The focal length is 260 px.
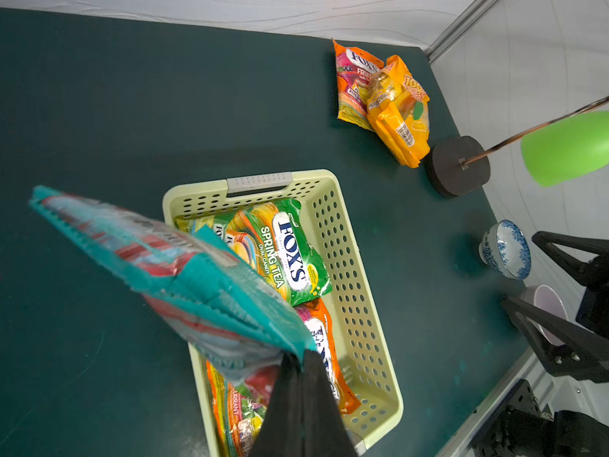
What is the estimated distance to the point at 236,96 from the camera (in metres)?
0.391

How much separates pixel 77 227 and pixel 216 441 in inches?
8.79

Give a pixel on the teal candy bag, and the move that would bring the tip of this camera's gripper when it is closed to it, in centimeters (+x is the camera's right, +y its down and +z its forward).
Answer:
(179, 273), offset (-3.9, -3.5, -1.5)

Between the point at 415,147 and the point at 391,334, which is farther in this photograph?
the point at 415,147

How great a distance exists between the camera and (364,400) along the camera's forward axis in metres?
0.331

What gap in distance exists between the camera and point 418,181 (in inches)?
20.74

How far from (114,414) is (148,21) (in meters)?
0.466

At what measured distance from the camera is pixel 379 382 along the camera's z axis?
324mm

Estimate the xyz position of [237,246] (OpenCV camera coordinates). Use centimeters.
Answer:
(-7.8, 1.9, 29.8)

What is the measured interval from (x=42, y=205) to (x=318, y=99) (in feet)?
1.461

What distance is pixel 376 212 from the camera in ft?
1.508

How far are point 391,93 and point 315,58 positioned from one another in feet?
0.513

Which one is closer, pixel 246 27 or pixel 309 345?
pixel 309 345

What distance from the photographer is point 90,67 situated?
0.315m

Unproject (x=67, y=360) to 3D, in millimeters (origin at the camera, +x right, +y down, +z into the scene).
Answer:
(-232, 121, 253)

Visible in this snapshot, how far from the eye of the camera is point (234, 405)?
0.284 m

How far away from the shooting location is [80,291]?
0.877 feet

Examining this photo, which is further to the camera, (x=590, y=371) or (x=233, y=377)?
(x=590, y=371)
